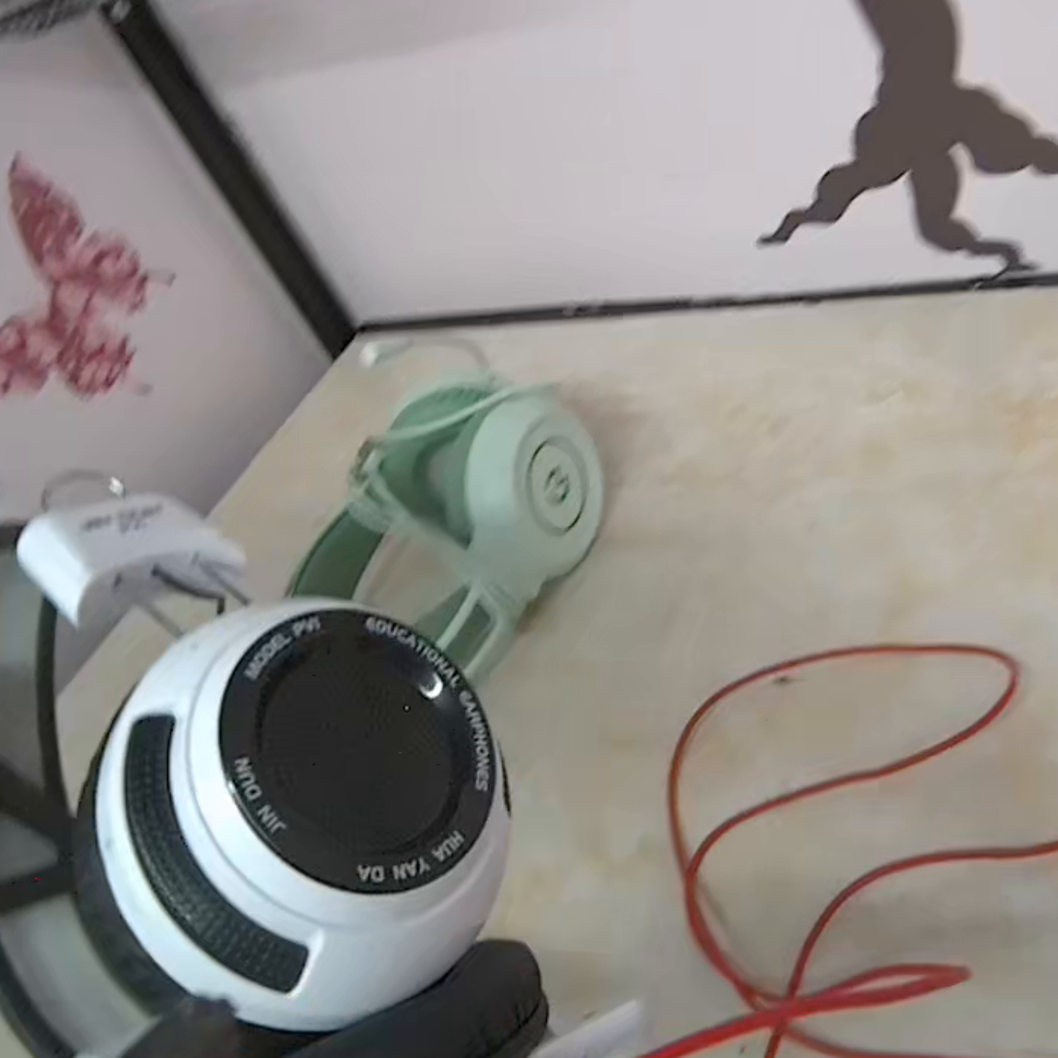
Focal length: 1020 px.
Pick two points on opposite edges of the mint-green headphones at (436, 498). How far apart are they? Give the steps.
Actual size ≈ 15.6 cm
Edges: (357, 456), (574, 572)
Size in pixels = √((574 − 357)² + (572 − 456)²) = 246 px
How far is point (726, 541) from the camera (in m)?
0.586
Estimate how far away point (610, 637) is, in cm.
56.7
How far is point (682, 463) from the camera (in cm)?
65.0
